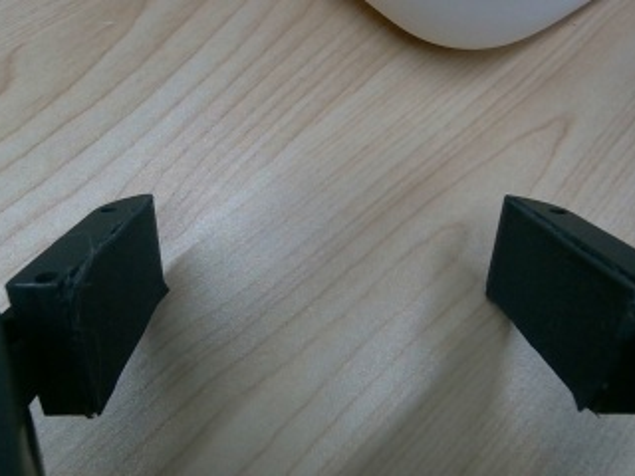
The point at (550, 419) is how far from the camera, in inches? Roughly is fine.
4 inches
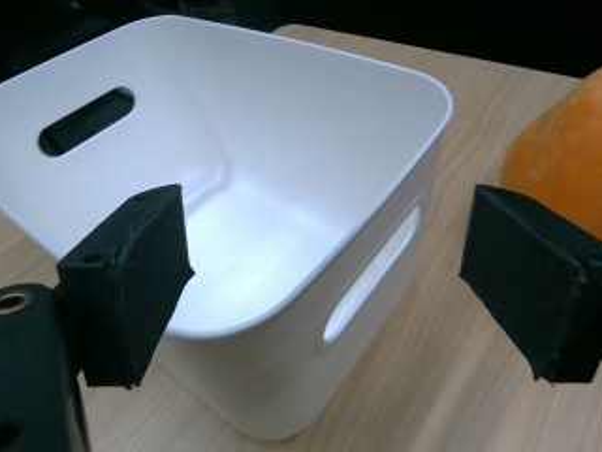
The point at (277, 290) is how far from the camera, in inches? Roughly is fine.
12 inches
